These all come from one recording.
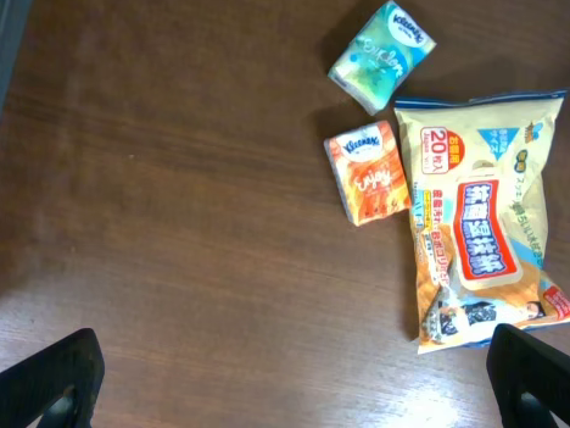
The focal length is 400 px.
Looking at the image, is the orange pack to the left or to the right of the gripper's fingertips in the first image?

right

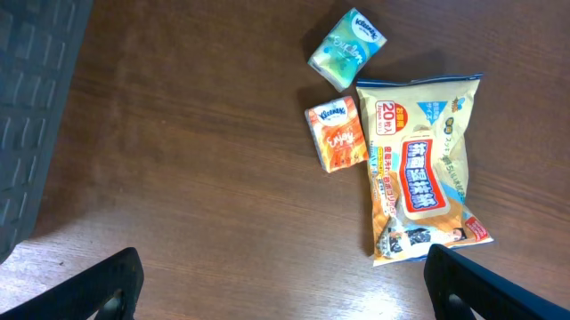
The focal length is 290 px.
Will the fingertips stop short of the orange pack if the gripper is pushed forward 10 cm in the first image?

yes

